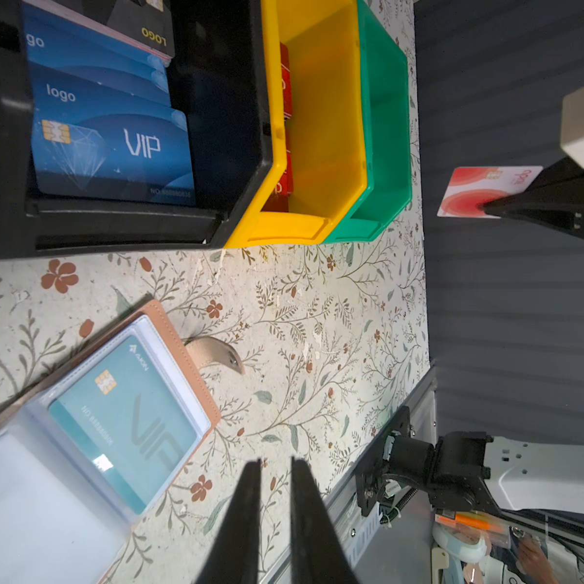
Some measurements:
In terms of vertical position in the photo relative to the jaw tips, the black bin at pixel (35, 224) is further up.
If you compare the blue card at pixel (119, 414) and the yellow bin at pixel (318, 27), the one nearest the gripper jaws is the blue card.
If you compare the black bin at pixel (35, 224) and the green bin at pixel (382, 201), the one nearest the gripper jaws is the black bin.
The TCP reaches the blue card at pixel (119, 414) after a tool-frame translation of 85 mm left, 53 mm down and 76 mm forward.
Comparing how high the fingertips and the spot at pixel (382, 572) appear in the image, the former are higher.
